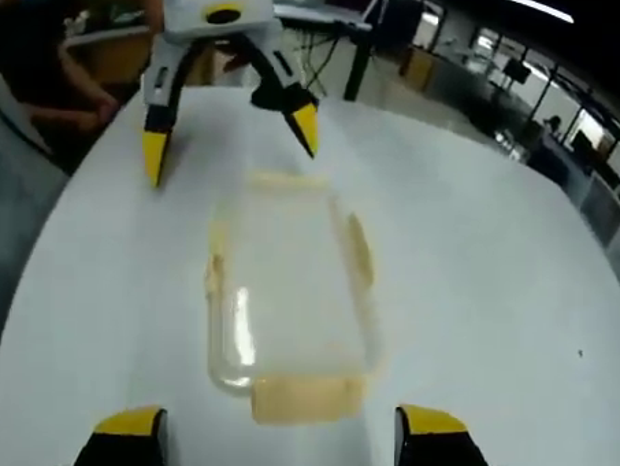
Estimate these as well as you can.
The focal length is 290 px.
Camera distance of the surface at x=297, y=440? approx. 126 mm
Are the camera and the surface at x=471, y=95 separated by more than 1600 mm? yes
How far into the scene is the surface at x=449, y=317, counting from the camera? approx. 211 mm
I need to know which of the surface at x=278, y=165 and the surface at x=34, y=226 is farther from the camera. the surface at x=278, y=165
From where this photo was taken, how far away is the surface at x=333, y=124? approx. 403 mm
